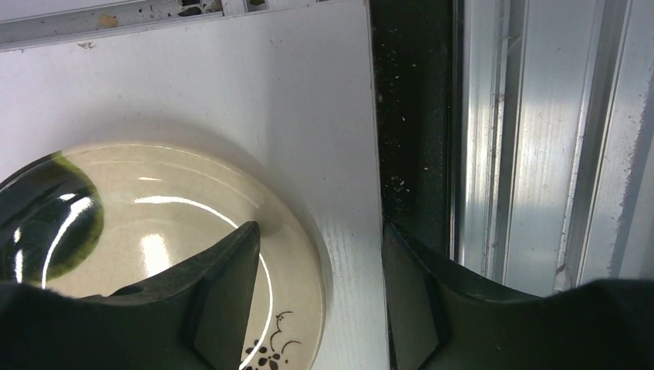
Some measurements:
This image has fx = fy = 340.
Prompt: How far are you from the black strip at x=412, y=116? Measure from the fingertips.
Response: 6.2 cm

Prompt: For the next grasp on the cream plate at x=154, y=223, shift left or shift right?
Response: left

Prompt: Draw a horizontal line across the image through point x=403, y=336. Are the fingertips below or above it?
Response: above

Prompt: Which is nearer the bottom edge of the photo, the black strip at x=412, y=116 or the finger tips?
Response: the finger tips

